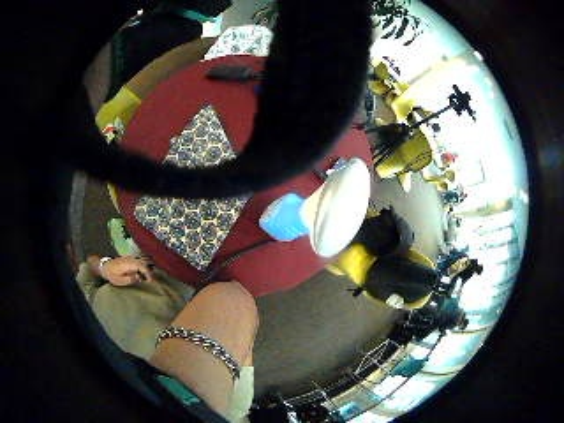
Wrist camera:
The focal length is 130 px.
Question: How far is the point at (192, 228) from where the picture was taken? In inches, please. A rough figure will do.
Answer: About 10 inches from the camera.

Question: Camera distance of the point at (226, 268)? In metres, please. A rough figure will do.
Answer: Roughly 0.27 metres from the viewpoint.

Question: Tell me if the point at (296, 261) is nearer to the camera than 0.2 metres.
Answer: No.

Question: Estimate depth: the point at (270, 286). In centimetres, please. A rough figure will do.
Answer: Approximately 29 centimetres.

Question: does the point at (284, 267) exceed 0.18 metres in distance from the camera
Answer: Yes.

